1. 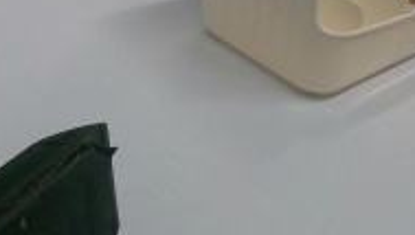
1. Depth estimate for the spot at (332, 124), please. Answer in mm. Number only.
285
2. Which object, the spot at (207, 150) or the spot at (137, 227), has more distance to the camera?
spot at (207, 150)
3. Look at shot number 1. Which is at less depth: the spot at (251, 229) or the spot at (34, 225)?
spot at (34, 225)
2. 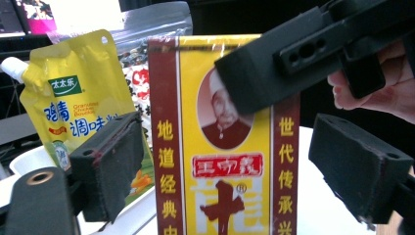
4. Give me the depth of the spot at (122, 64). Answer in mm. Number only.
301
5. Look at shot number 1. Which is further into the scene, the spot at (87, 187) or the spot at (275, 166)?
spot at (275, 166)
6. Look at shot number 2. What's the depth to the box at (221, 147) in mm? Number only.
103
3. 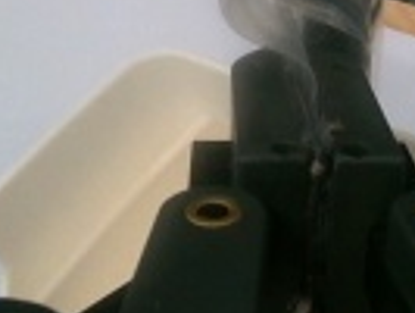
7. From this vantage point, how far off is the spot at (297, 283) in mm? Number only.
88
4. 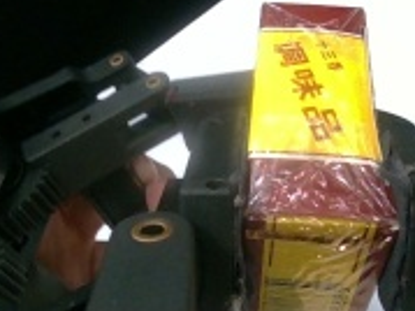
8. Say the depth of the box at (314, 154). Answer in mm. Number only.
87
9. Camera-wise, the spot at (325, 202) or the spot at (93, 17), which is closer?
spot at (325, 202)
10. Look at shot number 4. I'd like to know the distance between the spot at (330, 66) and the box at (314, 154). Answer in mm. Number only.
24
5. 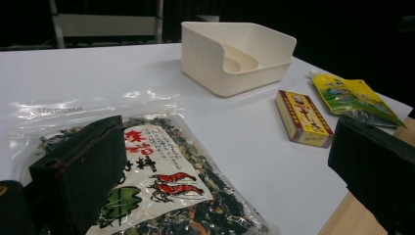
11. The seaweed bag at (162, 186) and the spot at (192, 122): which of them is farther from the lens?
spot at (192, 122)
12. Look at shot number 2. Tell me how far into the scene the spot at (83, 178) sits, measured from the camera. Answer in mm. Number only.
64
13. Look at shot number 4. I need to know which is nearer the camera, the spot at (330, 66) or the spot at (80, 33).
spot at (330, 66)
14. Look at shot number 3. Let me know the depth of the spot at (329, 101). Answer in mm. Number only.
92
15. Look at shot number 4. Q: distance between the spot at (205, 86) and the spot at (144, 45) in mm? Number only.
1170
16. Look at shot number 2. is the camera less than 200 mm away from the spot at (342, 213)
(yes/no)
no
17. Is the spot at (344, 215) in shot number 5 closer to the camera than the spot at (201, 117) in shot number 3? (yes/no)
yes
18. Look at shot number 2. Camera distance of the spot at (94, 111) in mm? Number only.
229
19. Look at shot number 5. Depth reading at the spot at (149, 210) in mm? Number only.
145
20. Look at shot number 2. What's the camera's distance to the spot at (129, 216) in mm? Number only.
226
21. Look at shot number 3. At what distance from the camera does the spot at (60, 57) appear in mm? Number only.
506
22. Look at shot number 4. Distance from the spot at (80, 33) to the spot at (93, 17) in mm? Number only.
51
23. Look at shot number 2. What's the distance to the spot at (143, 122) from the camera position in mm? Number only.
305
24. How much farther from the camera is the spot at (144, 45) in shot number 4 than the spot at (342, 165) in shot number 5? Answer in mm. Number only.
1202
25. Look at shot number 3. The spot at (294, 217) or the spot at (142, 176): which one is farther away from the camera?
spot at (142, 176)
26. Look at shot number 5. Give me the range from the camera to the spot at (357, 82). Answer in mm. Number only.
526
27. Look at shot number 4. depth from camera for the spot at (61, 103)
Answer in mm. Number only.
176
